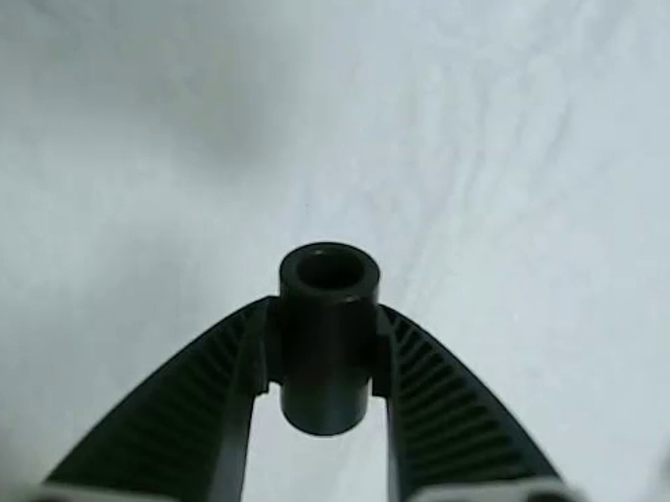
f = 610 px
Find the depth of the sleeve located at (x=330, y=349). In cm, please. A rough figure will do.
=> I'd estimate 13 cm.
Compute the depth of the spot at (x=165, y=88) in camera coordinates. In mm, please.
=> The spot at (x=165, y=88) sits about 164 mm away.
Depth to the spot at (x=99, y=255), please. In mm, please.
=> Looks like 177 mm.
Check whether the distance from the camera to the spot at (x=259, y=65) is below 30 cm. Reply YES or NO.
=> YES
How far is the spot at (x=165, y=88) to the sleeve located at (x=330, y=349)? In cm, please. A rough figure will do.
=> About 9 cm.
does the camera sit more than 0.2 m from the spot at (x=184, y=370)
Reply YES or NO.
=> NO
